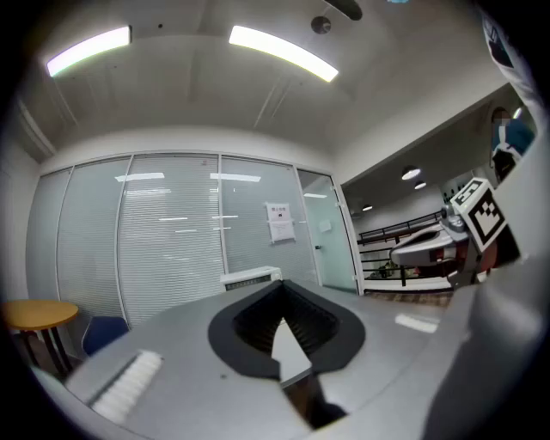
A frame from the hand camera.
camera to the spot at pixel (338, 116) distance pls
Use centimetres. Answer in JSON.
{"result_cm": 220}
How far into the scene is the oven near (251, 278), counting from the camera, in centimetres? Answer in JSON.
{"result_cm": 79}
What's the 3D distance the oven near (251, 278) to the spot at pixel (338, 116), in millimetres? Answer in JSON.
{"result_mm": 3306}
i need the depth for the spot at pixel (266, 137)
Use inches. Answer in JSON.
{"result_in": 74}
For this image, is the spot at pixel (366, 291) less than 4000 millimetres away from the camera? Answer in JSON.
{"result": true}
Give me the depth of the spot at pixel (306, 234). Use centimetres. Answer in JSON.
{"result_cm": 167}
